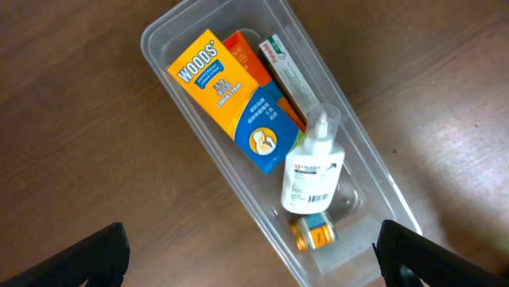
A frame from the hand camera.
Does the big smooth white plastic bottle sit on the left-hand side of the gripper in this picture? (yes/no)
No

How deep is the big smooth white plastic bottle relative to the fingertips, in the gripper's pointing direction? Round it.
6 inches

